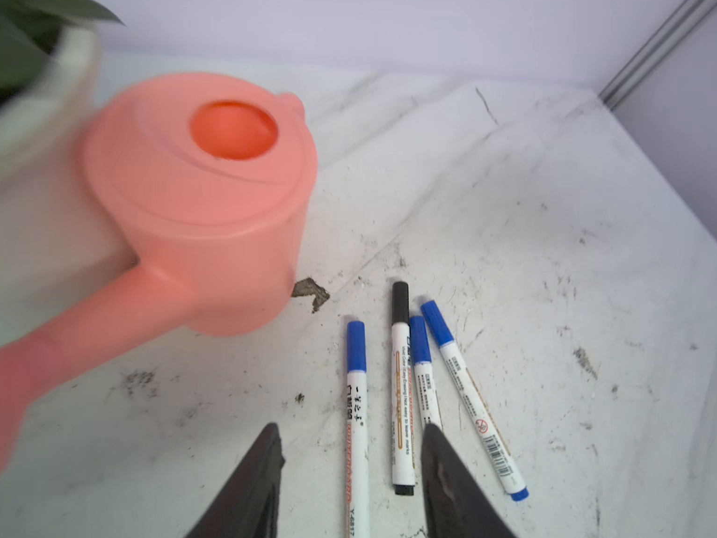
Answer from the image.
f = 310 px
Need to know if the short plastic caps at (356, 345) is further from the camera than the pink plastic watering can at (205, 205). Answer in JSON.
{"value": true}

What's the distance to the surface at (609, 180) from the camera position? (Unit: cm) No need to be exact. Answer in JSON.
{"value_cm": 44}

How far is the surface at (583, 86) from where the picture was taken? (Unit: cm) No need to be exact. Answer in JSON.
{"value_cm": 55}

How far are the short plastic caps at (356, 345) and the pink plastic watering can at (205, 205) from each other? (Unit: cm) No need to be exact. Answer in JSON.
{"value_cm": 14}

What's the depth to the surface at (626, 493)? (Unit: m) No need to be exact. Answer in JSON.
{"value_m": 0.25}

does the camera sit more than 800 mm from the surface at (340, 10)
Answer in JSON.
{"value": false}

